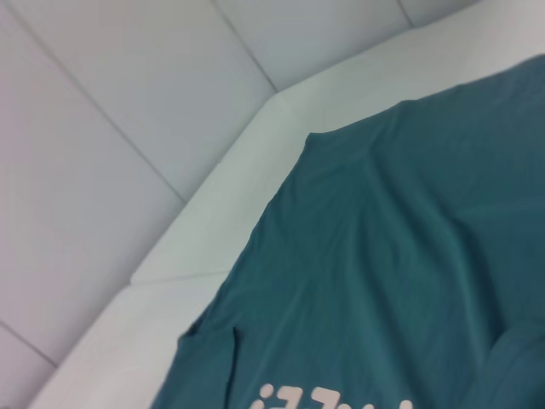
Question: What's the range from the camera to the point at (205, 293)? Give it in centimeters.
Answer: 71 cm

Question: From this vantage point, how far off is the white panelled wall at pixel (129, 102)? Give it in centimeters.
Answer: 104 cm

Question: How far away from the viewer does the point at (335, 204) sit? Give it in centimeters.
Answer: 66 cm

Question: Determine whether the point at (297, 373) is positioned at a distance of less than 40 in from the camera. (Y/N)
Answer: Y

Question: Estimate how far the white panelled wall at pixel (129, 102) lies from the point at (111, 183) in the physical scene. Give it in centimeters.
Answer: 17 cm

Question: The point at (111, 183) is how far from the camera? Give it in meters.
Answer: 1.01 m

